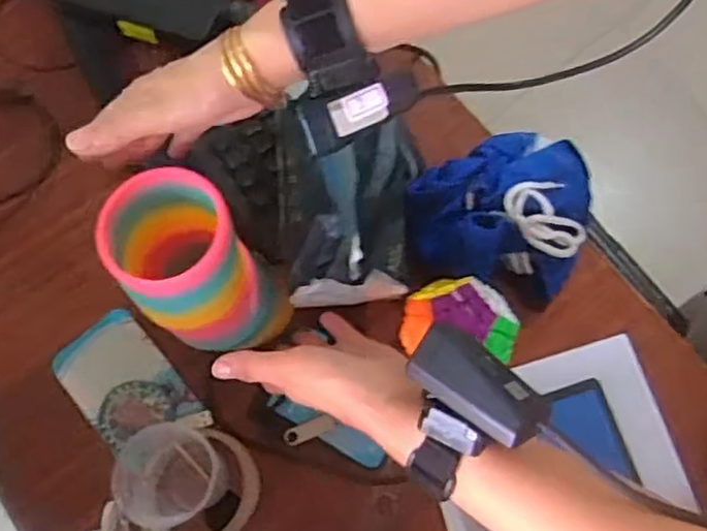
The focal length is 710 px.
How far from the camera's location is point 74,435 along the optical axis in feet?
1.96

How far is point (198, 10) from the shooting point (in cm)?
58.4

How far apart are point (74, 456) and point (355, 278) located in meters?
0.29

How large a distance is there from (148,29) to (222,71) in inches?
9.16

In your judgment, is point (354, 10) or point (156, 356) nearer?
point (354, 10)

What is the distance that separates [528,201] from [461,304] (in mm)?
95

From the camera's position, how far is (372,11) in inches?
14.49

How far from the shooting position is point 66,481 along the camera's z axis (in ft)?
1.90

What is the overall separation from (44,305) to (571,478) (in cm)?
47.2

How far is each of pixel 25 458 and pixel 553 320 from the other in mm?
442

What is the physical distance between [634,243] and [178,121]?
1.67 metres

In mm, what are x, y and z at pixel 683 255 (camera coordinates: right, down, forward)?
(870, -26, 1820)

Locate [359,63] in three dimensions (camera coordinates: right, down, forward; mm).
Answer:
(4, -114, 397)

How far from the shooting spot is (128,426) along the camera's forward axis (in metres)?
0.55

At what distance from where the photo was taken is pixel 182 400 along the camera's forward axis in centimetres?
56.8

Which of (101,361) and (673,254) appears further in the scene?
(673,254)

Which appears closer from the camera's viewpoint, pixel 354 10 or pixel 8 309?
pixel 354 10

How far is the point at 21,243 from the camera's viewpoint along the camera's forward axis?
63.0cm

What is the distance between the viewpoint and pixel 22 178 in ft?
2.08

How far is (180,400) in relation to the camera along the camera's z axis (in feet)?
1.86

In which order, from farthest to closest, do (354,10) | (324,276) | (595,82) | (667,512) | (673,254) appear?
(673,254), (595,82), (324,276), (354,10), (667,512)

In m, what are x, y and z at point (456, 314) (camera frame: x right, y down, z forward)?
(0.075, 0.036, 0.509)

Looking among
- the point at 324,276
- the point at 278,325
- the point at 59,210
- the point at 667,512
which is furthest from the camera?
the point at 59,210
